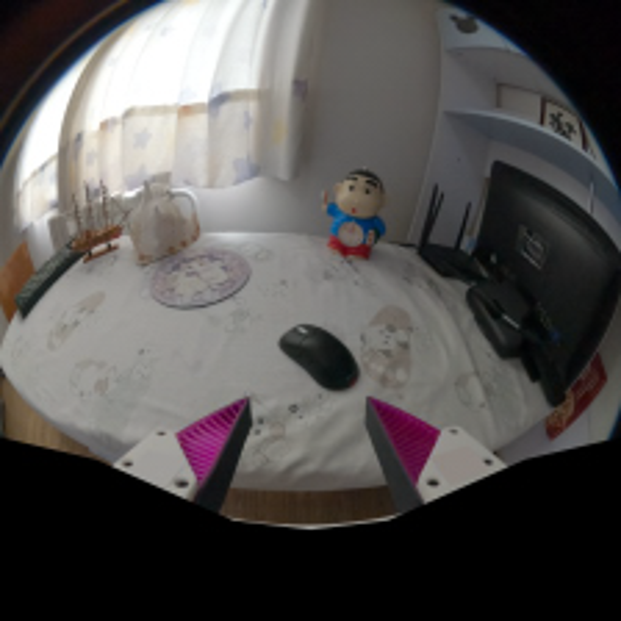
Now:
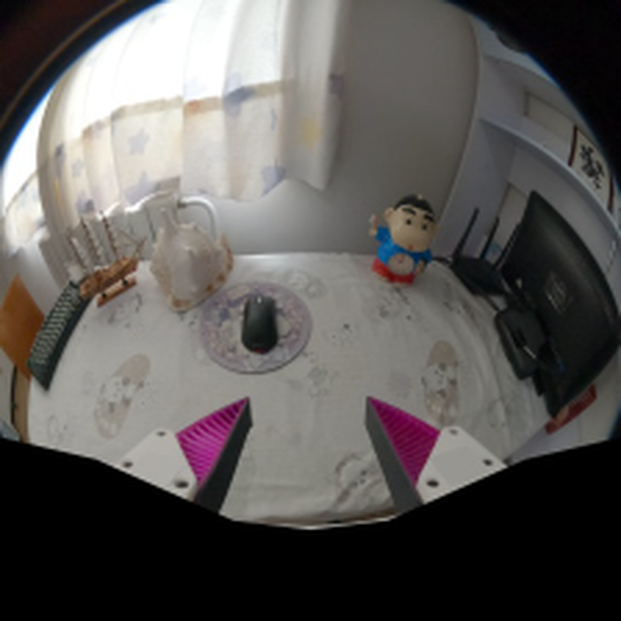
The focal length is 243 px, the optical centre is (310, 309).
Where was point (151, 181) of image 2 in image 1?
[148, 173]
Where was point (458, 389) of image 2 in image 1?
[411, 353]
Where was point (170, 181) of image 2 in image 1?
[163, 175]
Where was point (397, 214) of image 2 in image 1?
[344, 186]
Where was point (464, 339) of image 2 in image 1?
[424, 309]
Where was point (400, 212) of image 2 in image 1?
[345, 182]
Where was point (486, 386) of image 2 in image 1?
[453, 358]
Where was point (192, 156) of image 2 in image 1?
[181, 151]
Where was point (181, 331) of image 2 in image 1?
[137, 277]
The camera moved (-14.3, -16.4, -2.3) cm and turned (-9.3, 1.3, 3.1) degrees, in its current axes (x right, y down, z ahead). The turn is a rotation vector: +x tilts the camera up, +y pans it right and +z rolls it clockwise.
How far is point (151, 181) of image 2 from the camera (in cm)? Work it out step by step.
Match in image 1: (148, 173)
Lens distortion: too large to triangulate
Estimated depth ≈ 56.3 cm
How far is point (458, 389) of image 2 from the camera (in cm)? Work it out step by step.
Match in image 1: (411, 353)
Lens distortion: too large to triangulate
Estimated depth ≈ 41.6 cm
